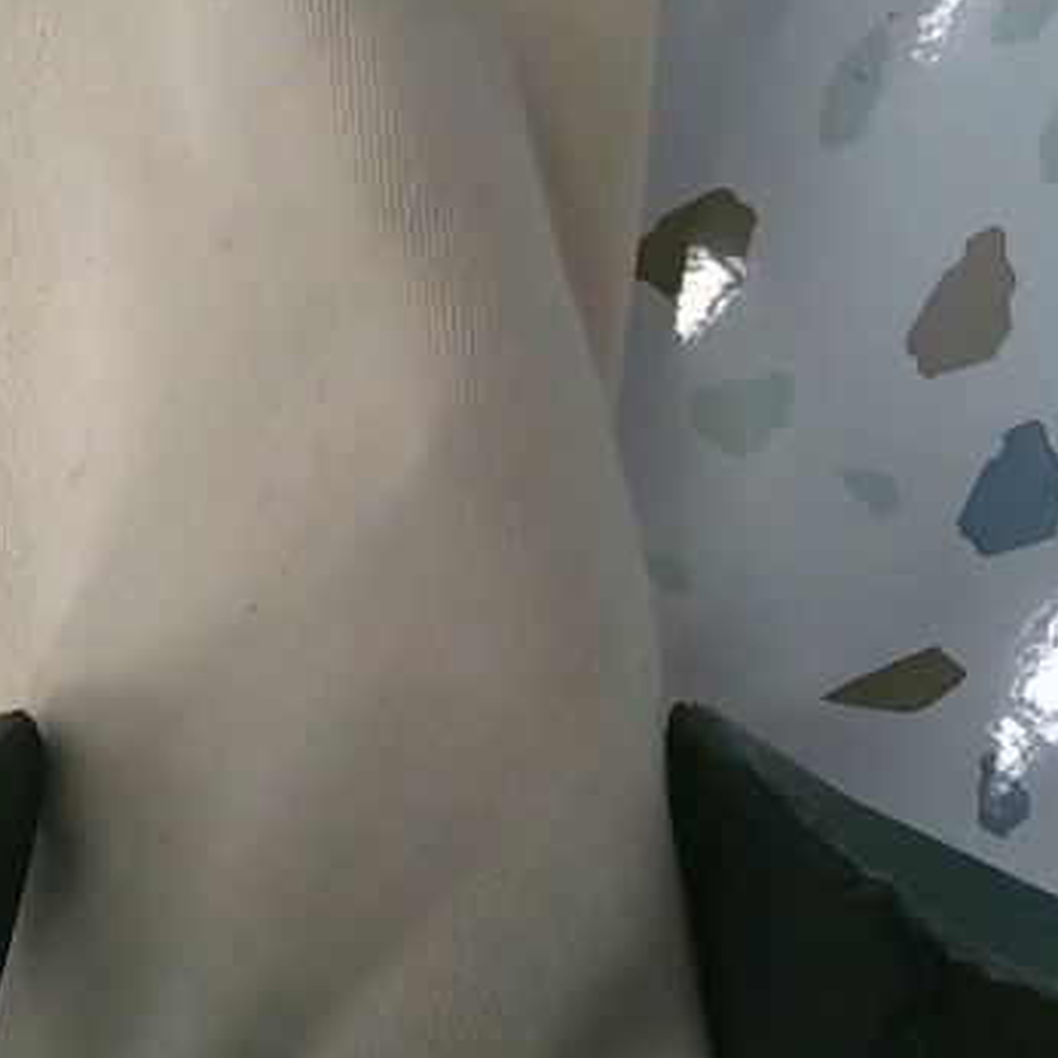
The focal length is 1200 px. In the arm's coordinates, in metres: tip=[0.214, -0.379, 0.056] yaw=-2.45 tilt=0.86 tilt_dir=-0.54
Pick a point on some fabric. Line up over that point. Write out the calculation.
Fabric: at (32, 243)
Going straight down, the gripper lands at: (357, 732)
Offset right in the image ≈ -0.040 m
Offset up in the image ≈ 0.062 m
Image right, in the arm's axes = (cos(yaw), sin(yaw)) = (cos(-2.45), sin(-2.45)) = (-0.770, -0.638)
Image up, in the arm's axes = (-sin(yaw), cos(yaw)) = (0.638, -0.770)
Move = offset right × image right + offset up × image up = -0.040 × (-0.770, -0.638) + 0.062 × (0.638, -0.770) = (0.070, -0.022) m
Target = tip + move = (0.214, -0.379) + (0.070, -0.022) = (0.284, -0.401) m
Distance to move = √(0.070² + (-0.022)²) = 0.073 m
Lined up before moving (within 0.02 m)? 0.073 ≥ 0.02, so no
